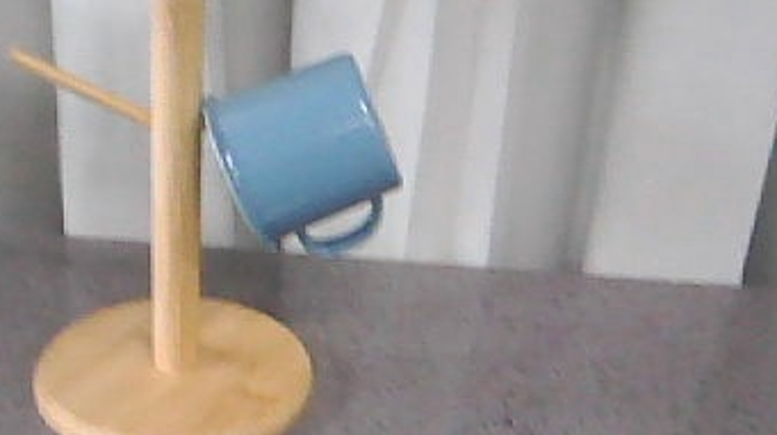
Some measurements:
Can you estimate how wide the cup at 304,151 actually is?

2.7 in

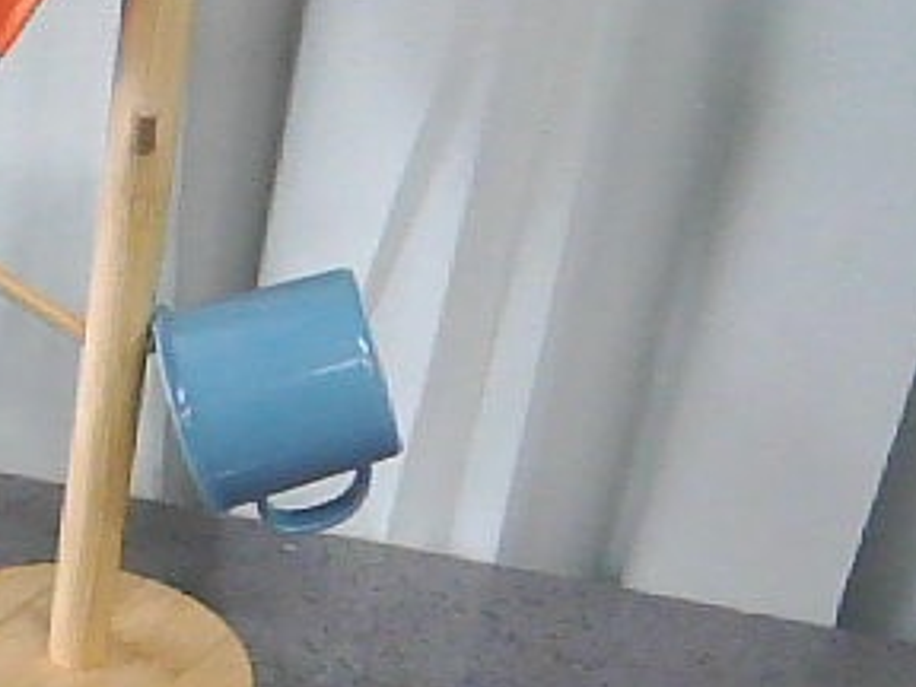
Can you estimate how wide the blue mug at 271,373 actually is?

2.7 in

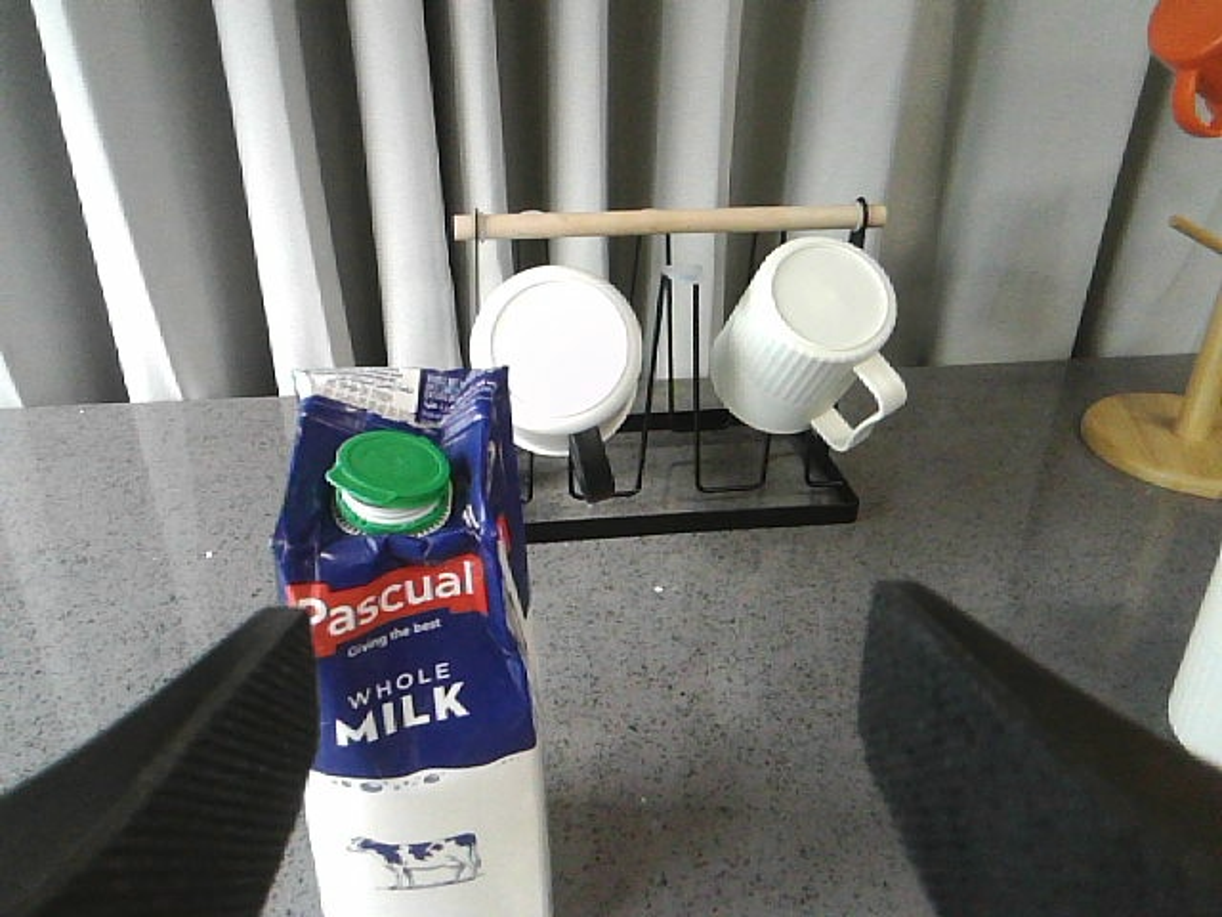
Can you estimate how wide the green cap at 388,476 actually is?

1.2 in

